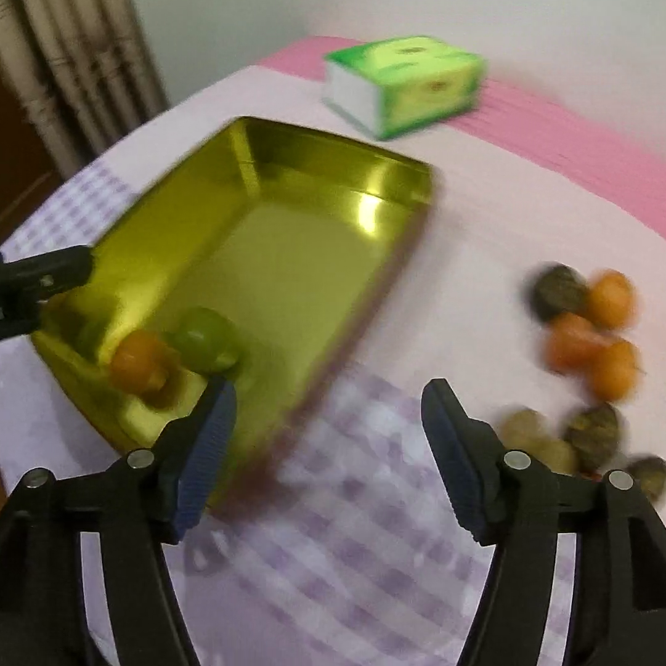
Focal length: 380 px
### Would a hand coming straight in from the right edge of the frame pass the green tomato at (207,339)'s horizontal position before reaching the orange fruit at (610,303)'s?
No.

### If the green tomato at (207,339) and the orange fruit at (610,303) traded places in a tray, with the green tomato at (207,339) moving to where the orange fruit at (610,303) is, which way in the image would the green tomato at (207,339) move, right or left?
Right.

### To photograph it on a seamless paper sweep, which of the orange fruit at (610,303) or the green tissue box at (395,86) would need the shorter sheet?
The orange fruit.

